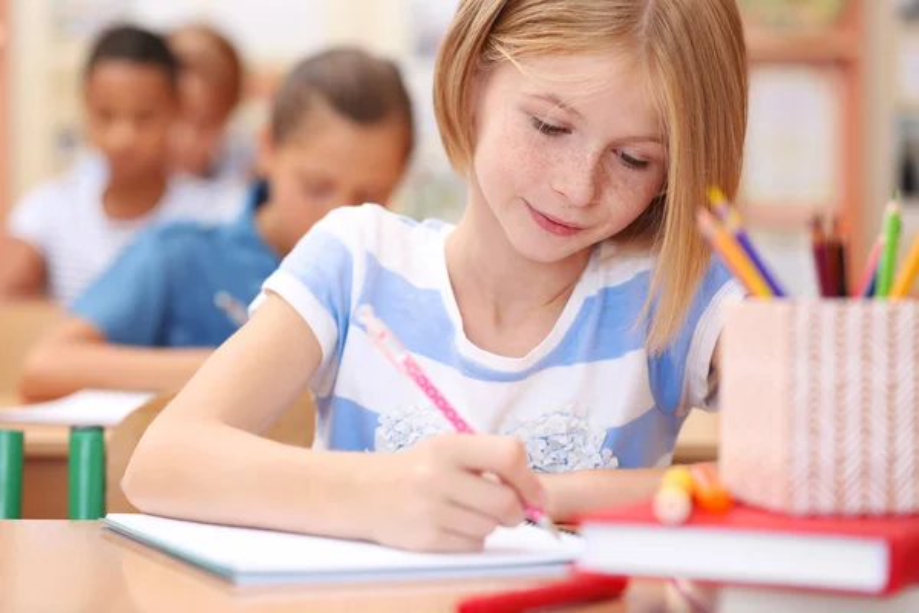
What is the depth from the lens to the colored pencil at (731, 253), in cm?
117.4
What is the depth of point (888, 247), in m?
1.190
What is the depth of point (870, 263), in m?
1.204
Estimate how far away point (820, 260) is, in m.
1.187
